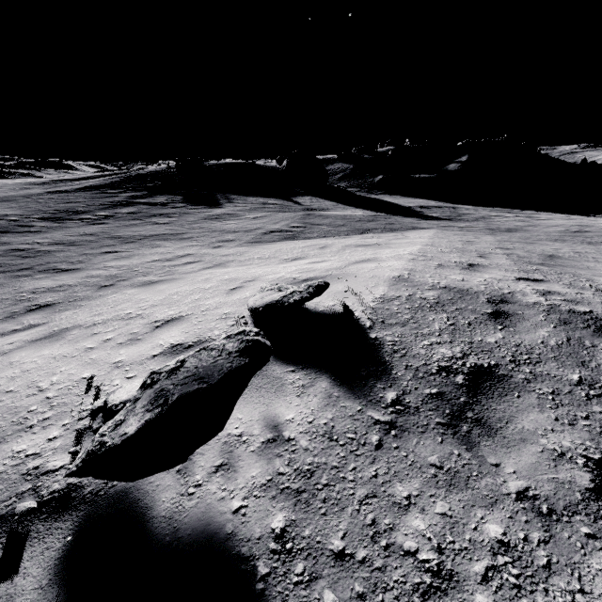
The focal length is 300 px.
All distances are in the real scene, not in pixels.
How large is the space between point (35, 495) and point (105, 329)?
3.10 meters

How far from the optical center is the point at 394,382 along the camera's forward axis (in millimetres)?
2729

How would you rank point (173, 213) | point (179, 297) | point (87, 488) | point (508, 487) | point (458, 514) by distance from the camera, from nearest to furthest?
point (458, 514) < point (508, 487) < point (87, 488) < point (179, 297) < point (173, 213)

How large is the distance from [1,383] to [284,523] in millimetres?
4170

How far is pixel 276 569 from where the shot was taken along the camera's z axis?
1.56 metres

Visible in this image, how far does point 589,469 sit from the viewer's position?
202 cm

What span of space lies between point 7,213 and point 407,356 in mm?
22246

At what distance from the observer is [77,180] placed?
36.2 m

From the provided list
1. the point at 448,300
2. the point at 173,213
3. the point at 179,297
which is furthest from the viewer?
the point at 173,213

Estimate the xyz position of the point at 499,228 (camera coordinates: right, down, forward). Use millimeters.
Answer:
(9429, -3455, 14266)

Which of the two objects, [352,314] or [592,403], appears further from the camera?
[352,314]

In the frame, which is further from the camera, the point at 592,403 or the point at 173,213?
the point at 173,213

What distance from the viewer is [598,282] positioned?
5590 mm

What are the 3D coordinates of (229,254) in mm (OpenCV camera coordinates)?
(-2247, -1473, 9523)

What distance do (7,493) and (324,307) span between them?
341 cm

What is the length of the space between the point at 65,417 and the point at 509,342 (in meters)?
4.58

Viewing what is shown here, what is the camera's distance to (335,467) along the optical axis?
2041 millimetres

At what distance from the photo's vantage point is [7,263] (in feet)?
31.9

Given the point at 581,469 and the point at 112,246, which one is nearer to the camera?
the point at 581,469

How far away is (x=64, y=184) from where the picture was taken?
27281mm

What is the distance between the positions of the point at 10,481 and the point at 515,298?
5627mm

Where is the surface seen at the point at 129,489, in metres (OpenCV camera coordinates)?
(-1.18, 1.30, 2.07)

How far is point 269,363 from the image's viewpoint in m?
3.14
